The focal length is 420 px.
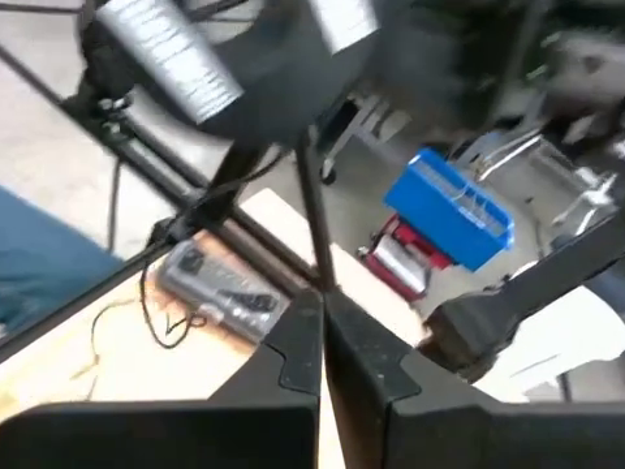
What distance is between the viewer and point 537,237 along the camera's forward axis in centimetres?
385.6

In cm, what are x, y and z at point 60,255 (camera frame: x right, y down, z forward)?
(-33.2, 2.8, 52.9)

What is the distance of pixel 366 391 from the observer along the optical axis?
0.068 m

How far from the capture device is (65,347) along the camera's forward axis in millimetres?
373

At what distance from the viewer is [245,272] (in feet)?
1.842

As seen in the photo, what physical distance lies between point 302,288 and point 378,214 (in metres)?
2.062

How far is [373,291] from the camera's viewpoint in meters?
0.704

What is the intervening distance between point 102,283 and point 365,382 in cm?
44.4

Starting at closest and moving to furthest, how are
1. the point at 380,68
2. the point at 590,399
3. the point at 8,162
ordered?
1. the point at 380,68
2. the point at 8,162
3. the point at 590,399

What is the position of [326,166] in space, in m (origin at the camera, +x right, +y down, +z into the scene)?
(0.074, -0.400, 2.486)

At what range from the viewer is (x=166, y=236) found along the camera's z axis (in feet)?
1.755

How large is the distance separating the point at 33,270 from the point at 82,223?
96.1cm

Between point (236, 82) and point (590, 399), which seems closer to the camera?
point (236, 82)

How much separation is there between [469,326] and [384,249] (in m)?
1.643

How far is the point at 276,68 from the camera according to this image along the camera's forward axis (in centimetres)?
10.3

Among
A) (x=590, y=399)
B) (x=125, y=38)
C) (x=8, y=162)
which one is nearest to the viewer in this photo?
(x=125, y=38)

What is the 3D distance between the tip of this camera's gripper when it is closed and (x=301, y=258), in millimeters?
516

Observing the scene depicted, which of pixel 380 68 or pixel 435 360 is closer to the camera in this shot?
pixel 380 68

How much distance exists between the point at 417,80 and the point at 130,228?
1493 mm

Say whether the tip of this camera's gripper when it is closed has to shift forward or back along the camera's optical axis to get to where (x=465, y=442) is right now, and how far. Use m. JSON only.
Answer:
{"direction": "back", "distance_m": 0.068}

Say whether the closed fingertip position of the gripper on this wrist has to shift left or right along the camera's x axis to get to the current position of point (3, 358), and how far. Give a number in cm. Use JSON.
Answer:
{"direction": "left", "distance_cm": 26.8}

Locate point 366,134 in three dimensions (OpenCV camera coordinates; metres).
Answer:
(0.299, -0.562, 2.407)

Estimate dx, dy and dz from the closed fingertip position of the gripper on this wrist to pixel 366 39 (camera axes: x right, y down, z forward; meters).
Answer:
(0.013, -0.077, 0.018)

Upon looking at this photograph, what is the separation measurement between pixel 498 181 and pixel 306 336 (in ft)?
14.603

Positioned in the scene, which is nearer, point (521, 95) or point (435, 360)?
point (521, 95)

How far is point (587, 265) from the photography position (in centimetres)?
47.2

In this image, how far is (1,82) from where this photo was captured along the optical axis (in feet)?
5.293
